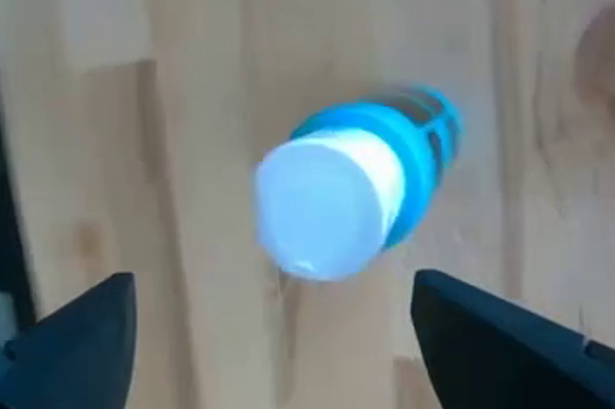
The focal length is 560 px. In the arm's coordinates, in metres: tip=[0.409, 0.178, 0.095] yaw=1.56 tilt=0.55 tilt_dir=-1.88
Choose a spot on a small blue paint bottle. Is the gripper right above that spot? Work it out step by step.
Small blue paint bottle: pixel (349, 179)
Going straight down, the gripper lands at: (404, 202)
Gap right in the image ≈ 0.013 m, after correcting for the viewing angle (in raw pixels, the point is left of the landing spot)
Gap up in the image ≈ 0.024 m
Image right, in the arm's axes = (cos(yaw), sin(yaw)) = (cos(1.56), sin(1.56)) = (0.011, 1.000)
Image up, in the arm's axes = (-sin(yaw), cos(yaw)) = (-1.000, 0.011)
Move = gap right × image right + gap up × image up = 0.013 × (0.011, 1.000) + 0.024 × (-1.000, 0.011) = (-0.024, 0.013) m
Goal = tip + move = (0.409, 0.178) + (-0.024, 0.013) = (0.385, 0.191) m
Length of the move = √((-0.024)² + 0.013²) = 0.027 m
Lined up (within 0.02 m)? 0.027 ≥ 0.02, so no
